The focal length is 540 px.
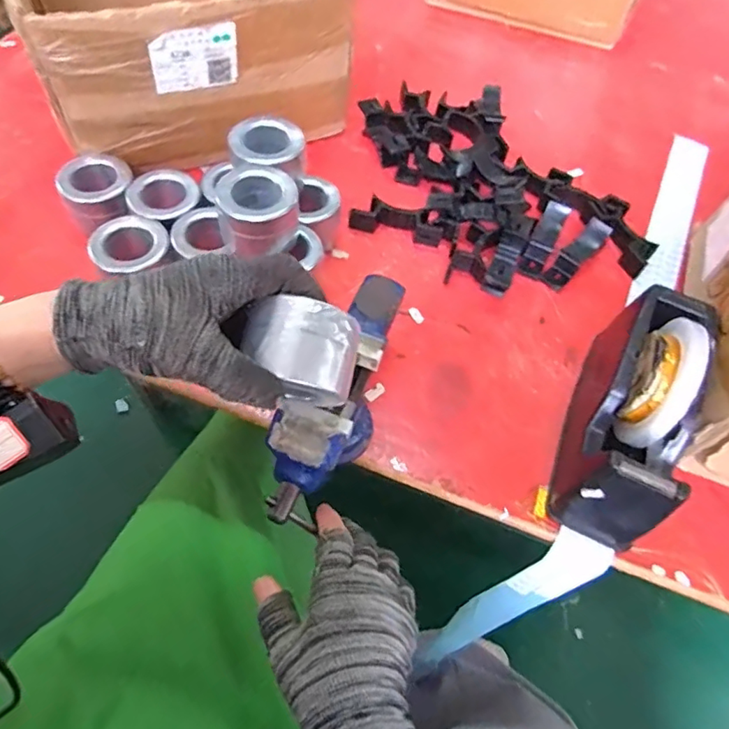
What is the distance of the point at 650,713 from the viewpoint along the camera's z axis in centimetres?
127.0

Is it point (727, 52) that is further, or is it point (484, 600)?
point (727, 52)

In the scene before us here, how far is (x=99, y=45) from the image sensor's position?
1.555ft

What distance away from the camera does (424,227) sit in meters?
0.575

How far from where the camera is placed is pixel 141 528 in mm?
563

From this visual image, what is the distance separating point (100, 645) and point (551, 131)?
2.552 ft

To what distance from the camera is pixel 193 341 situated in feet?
0.919

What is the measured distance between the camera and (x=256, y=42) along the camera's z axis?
1.738 ft

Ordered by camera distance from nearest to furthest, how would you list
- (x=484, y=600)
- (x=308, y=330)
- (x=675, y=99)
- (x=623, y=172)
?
(x=308, y=330), (x=484, y=600), (x=623, y=172), (x=675, y=99)

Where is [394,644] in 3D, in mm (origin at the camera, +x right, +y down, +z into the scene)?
(18, 169, 324)

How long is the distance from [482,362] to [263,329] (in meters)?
0.265

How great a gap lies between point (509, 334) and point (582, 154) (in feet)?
1.079

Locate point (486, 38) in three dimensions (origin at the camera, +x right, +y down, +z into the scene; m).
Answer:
(0.188, -0.502, 0.828)

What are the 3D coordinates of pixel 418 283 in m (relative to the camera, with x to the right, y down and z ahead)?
(0.056, -0.084, 0.560)

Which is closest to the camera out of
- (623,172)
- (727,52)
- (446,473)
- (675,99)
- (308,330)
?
(308,330)

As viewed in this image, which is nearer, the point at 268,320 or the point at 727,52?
the point at 268,320

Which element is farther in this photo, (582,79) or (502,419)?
(582,79)

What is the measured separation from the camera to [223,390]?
0.281 m

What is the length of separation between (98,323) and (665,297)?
42.5cm

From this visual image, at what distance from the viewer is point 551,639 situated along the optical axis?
3.672ft

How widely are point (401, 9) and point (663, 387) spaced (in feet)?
2.771

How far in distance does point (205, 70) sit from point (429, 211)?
263 millimetres

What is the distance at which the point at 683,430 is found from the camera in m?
0.410
